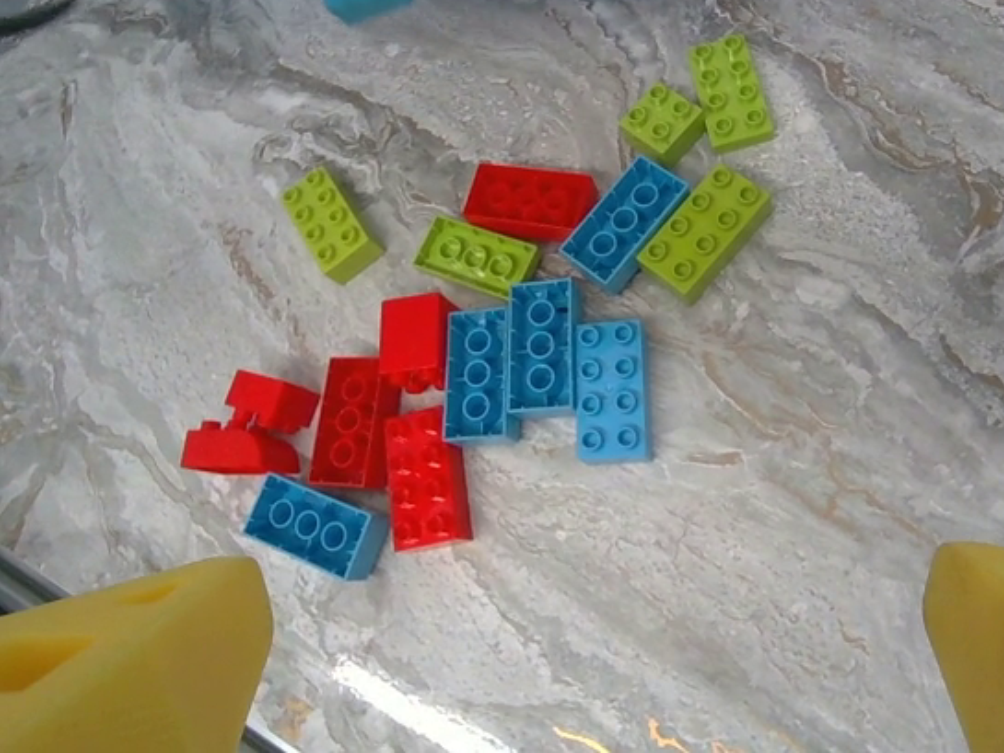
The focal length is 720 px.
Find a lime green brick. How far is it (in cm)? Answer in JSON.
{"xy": [341, 247], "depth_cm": 39.3}
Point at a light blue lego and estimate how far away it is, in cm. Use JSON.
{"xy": [612, 413], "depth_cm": 32.4}
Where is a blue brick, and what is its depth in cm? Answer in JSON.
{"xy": [605, 245], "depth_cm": 35.8}
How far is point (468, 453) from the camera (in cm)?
35.4
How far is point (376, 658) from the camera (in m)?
0.333
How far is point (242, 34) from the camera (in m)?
0.499
